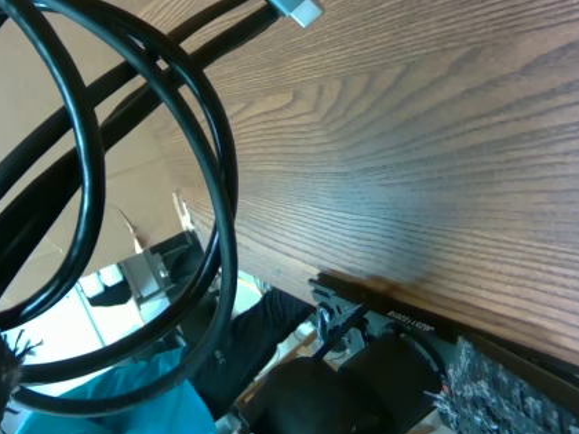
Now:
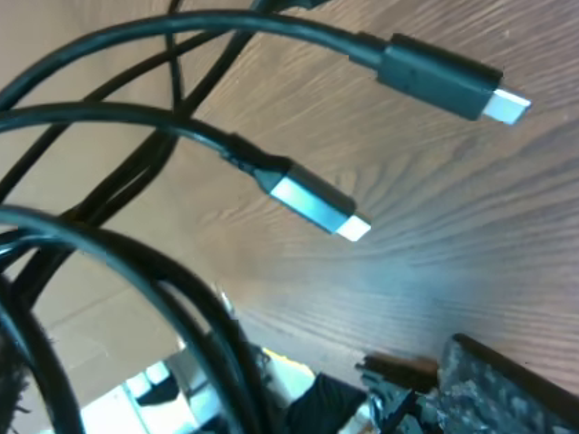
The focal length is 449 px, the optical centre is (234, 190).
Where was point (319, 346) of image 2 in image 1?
[274, 260]
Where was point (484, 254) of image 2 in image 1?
[459, 177]
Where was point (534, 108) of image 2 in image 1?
[550, 19]
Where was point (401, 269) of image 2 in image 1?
[371, 188]
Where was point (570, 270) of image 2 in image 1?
[543, 199]
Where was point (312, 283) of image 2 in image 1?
[277, 197]
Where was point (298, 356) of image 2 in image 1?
[252, 269]
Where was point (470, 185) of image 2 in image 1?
[461, 103]
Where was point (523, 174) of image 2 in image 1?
[520, 94]
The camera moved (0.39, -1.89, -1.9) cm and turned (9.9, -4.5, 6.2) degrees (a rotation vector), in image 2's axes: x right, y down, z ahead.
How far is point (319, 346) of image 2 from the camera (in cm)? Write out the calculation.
In image 1: (274, 260)
Lens distortion: small
Without the rotation = (274, 260) rotated by (-9.9, 4.5, -6.2) degrees = (325, 337)
Shift in y = 337 − 346 = -9 px, too small to triangulate
Depth ≈ 59.9 cm
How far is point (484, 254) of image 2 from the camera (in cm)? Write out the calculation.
In image 1: (459, 177)
Lens distortion: small
Without the rotation = (459, 177) rotated by (-9.9, 4.5, -6.2) degrees = (508, 228)
Shift in y = 228 − 254 = -26 px
Pixels from centre = 228 − 190 = 38 px
Depth = (focal length × move down − pixels from centre × move ahead) ÷ shift = (449 × (-1.89) − 38 × (-1.9)) ÷ (-26) = (-848.61 − (-72.2)) ÷ (-26) = -776.41 ÷ (-26) = 29.9 cm
